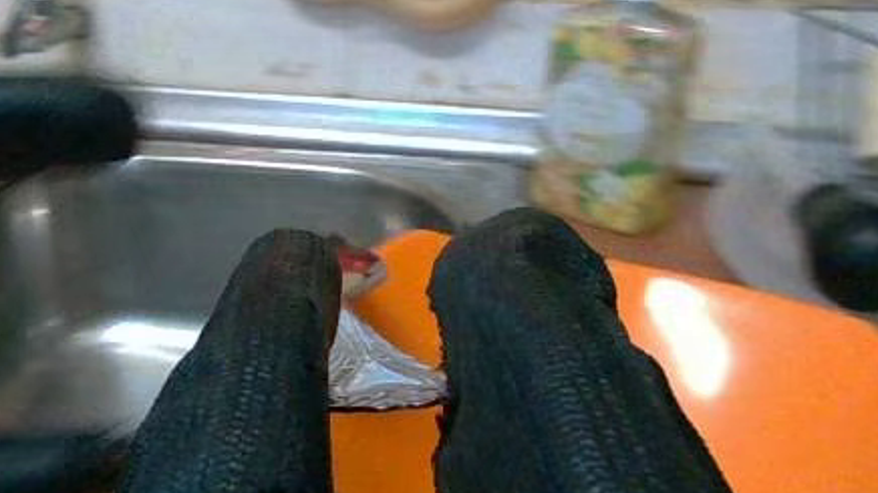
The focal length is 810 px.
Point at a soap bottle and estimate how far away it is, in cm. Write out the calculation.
Pixel: (625, 51)
Edge pixels: (550, 52), (692, 75)
Apparent size = sqrt((692 - 550)^2 + (75 - 52)^2) = 144 px
Actual size ≈ 7.7 cm
Distance from the camera = focal length * actual size / apparent size = 810 * 7.7 / 144 = 43.3 cm
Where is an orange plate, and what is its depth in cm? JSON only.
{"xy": [834, 443], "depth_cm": 23.3}
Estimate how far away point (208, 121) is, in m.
0.635
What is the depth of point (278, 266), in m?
0.090
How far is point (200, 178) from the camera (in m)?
0.581
